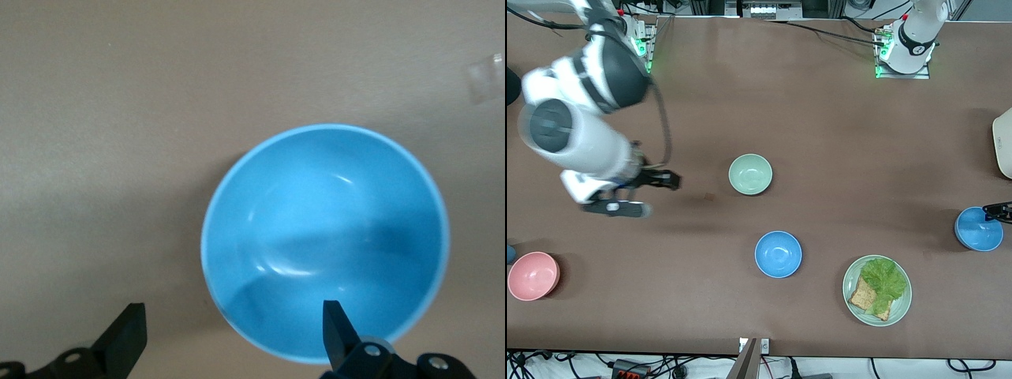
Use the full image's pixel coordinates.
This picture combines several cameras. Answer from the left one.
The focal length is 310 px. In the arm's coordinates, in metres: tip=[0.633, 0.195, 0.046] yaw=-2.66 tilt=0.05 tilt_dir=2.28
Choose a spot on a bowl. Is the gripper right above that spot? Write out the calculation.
Bowl: at (325, 241)
Going straight down, the gripper lands at: (236, 297)
Offset right in the picture ≈ 0.060 m
Offset up in the picture ≈ 0.022 m
Picture right, in the arm's axes = (cos(yaw), sin(yaw)) = (cos(-2.66), sin(-2.66)) = (-0.886, -0.463)
Picture up, in the arm's axes = (-sin(yaw), cos(yaw)) = (0.463, -0.886)
Move = offset right × picture right + offset up × picture up = 0.060 × (-0.886, -0.463) + 0.022 × (0.463, -0.886) = (-0.043, -0.047) m
Target = tip + move = (0.633, 0.195) + (-0.043, -0.047) = (0.590, 0.148) m
Distance to move = √((-0.043)² + (-0.047)²) = 0.064 m
Lined up (within 0.02 m)? 0.064 ≥ 0.02, so no
